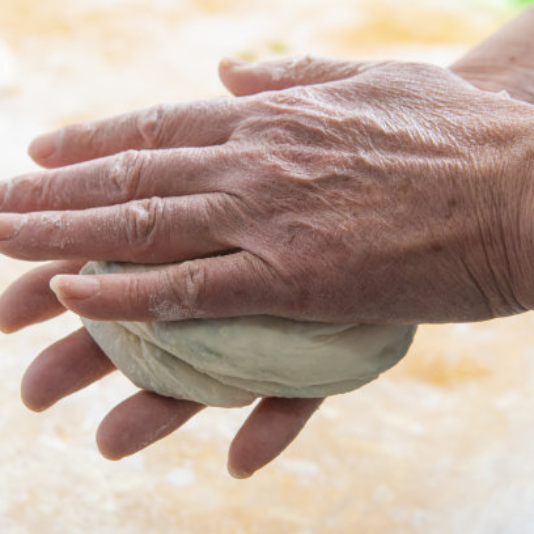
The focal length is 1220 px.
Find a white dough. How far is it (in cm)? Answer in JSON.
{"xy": [246, 354], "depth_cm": 40.1}
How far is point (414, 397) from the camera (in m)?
0.539
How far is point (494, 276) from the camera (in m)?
0.382
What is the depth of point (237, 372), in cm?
40.7
